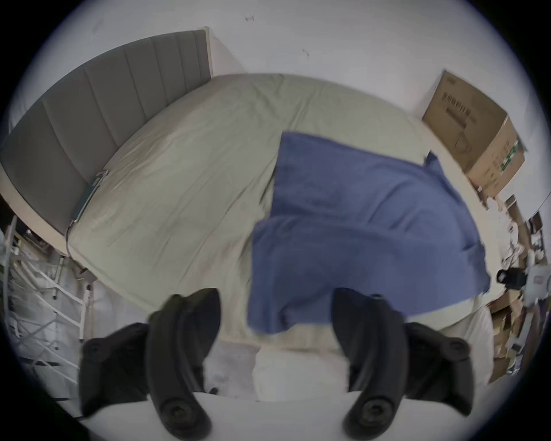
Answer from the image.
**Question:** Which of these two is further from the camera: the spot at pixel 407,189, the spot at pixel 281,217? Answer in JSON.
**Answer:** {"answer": "spot at pixel 407,189"}

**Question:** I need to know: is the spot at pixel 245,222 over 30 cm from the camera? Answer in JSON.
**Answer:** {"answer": false}

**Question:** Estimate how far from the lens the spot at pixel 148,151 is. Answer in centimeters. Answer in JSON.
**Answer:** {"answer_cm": 30.4}

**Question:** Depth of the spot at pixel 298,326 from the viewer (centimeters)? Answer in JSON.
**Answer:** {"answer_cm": 15.8}

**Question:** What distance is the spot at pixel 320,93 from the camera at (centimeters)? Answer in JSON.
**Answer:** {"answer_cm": 53.2}

